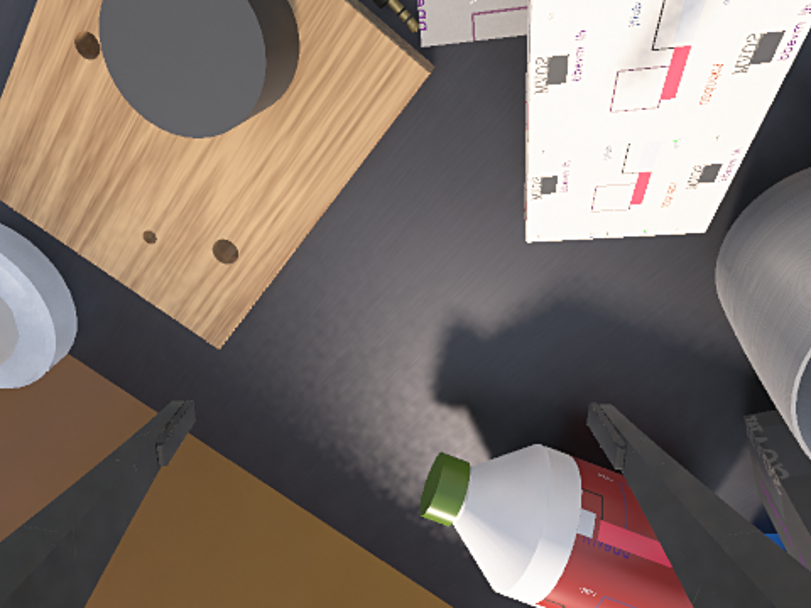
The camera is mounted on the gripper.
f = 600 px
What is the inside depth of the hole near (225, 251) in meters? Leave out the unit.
0.008
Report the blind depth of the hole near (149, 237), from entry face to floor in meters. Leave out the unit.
0.004
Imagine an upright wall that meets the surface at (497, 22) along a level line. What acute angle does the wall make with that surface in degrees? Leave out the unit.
90
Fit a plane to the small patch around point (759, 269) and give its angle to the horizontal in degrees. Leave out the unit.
87
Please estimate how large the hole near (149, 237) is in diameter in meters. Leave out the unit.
0.006
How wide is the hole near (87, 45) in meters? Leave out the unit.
0.010
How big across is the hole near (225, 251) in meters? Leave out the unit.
0.012
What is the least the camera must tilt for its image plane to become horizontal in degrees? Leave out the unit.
30
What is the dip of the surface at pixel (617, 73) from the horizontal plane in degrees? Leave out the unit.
36
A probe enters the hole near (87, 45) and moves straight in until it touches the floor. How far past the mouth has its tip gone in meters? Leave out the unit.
0.011
